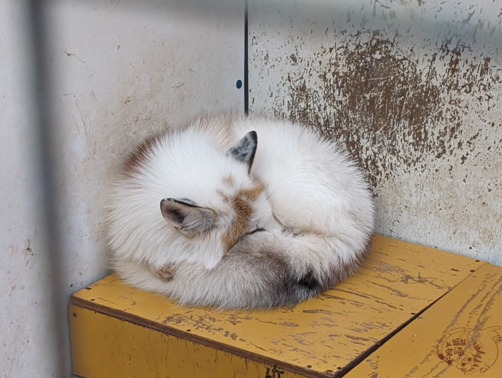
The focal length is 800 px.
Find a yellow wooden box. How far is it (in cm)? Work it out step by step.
Pixel: (302, 333)
Edge pixels: (72, 346), (501, 305)
Apparent size = sqrt((501 - 72)^2 + (346 - 305)^2) = 431 px
Actual size: about 68.5 cm
Depth = focal length * actual size / apparent size = 800 * 68.5 / 431 = 127.1 cm
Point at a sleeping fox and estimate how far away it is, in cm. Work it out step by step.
Pixel: (238, 213)
Edge pixels: (108, 219), (374, 211)
Apparent size = sqrt((374 - 108)^2 + (219 - 211)^2) = 266 px
Actual size: about 43.5 cm
Depth = focal length * actual size / apparent size = 800 * 43.5 / 266 = 130.8 cm
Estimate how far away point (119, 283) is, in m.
1.381
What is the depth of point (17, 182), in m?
1.221
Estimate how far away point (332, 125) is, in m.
1.601
